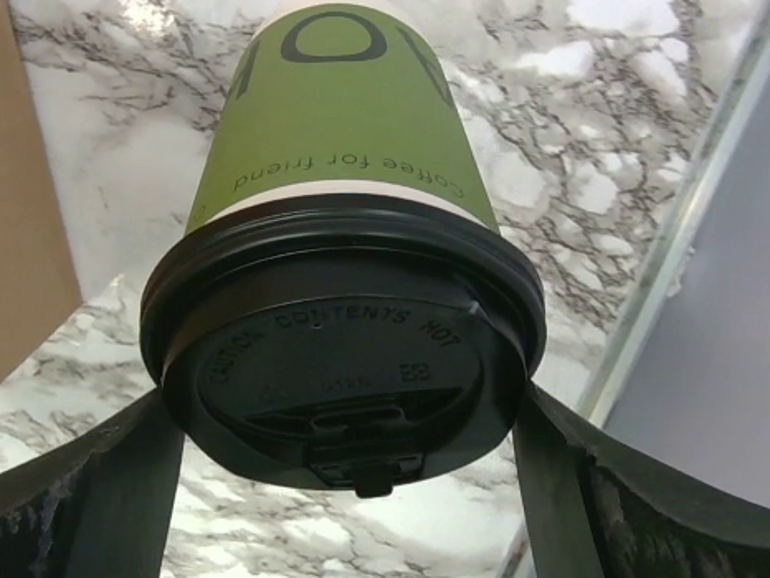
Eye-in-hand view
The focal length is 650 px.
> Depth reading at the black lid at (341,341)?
120 mm
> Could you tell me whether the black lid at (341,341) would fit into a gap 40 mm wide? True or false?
False
